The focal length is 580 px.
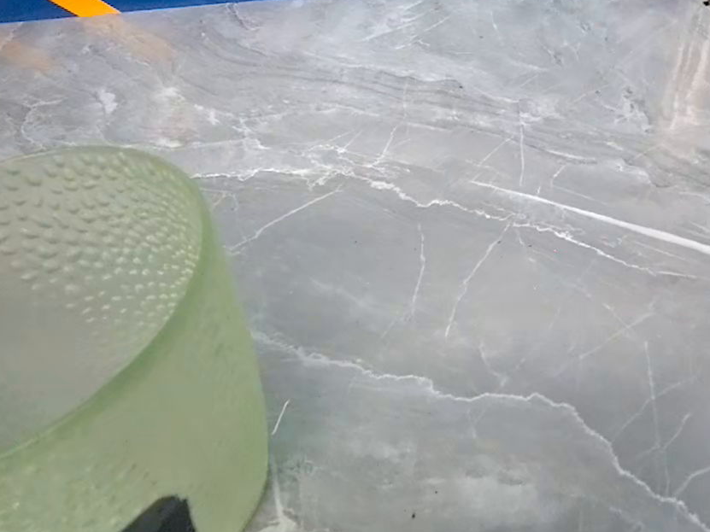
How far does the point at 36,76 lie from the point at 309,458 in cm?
29.0

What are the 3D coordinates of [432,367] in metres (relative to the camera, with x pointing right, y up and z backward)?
(0.030, -0.034, -0.216)

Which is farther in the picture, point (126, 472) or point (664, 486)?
point (664, 486)

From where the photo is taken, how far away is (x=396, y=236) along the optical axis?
10.15 inches

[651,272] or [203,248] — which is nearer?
[203,248]

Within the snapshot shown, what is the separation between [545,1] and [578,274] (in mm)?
227

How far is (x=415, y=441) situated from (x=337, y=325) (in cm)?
5.4

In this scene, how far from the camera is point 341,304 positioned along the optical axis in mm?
241

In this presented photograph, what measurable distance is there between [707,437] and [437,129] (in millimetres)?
187

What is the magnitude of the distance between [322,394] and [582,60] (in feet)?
0.777

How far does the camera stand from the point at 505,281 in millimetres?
233

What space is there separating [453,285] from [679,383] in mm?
93

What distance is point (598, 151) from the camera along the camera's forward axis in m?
0.269

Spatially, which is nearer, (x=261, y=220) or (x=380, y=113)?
(x=261, y=220)

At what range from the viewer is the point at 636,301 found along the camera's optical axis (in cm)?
21.5

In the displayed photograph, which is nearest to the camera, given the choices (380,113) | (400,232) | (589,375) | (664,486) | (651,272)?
(664,486)

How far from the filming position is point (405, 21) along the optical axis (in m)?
0.370

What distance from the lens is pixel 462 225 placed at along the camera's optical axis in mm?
255

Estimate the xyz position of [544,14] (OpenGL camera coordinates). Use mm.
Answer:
(126, 159, -357)

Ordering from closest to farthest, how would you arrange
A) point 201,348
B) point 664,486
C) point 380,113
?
point 201,348 < point 664,486 < point 380,113

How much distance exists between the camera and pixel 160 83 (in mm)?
359

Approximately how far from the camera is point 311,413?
8.46 inches

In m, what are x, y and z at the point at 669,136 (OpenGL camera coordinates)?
(0.163, 0.063, -0.268)
